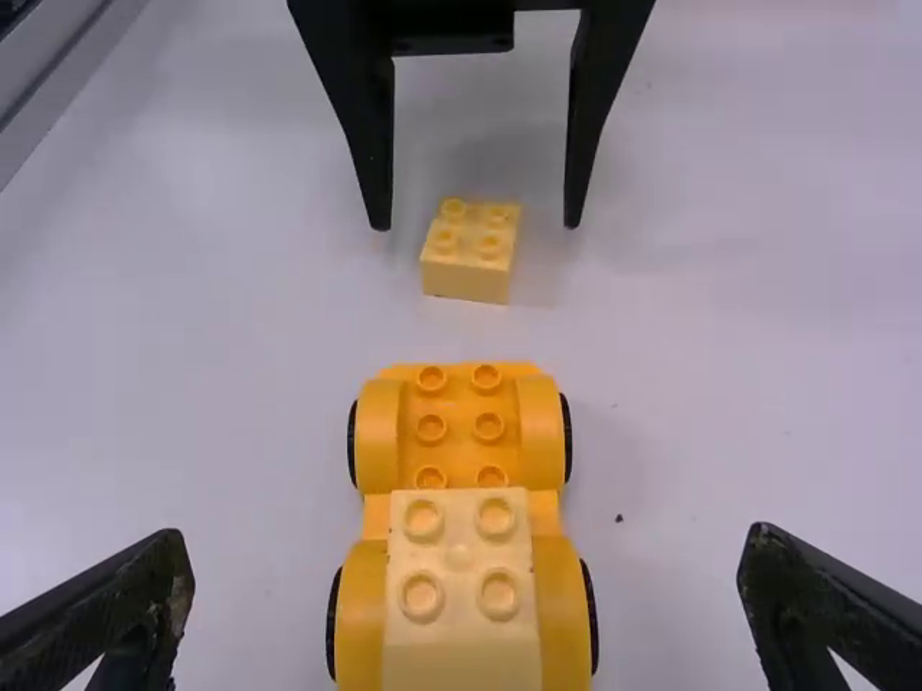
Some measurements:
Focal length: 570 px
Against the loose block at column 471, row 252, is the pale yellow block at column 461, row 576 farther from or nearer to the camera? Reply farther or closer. Closer.
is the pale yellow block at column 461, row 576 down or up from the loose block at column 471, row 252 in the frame Down.
